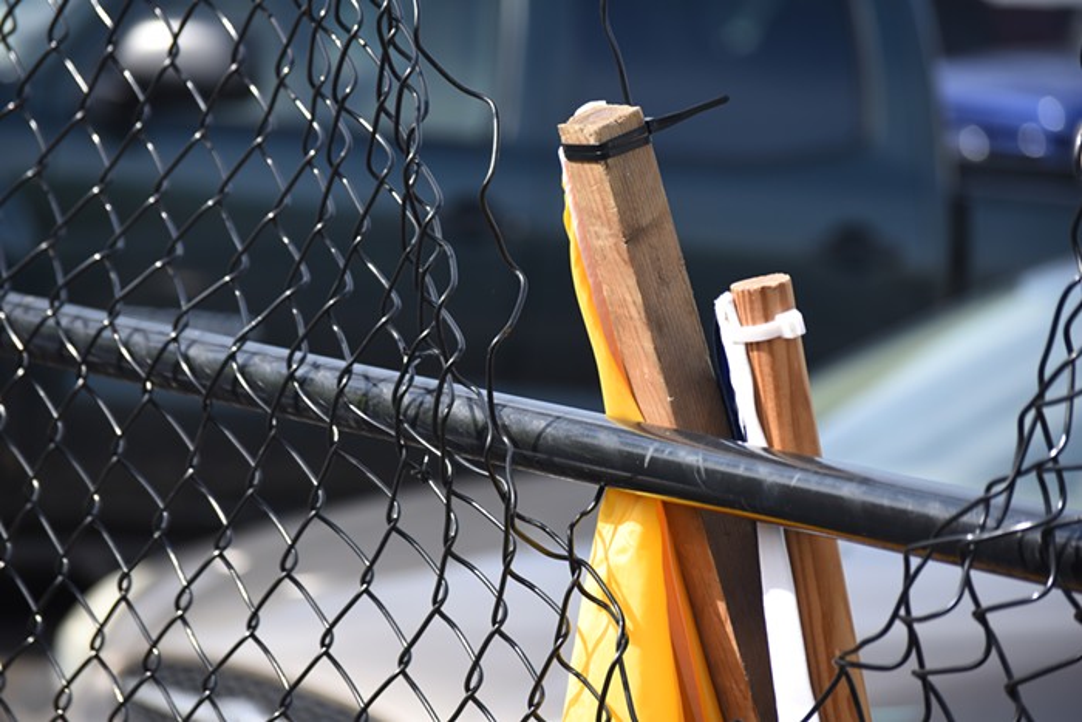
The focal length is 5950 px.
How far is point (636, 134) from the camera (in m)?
3.658
